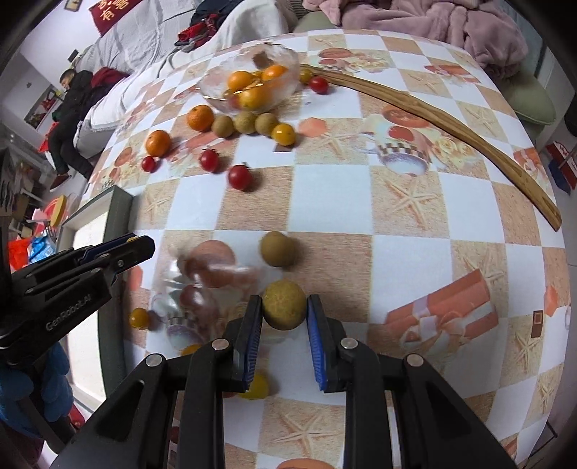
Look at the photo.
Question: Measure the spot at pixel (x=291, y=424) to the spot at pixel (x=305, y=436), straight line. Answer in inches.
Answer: 0.6 inches.

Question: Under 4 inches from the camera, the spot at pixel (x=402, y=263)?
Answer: No.

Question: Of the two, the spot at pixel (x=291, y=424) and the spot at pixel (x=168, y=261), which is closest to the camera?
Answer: The spot at pixel (x=291, y=424).

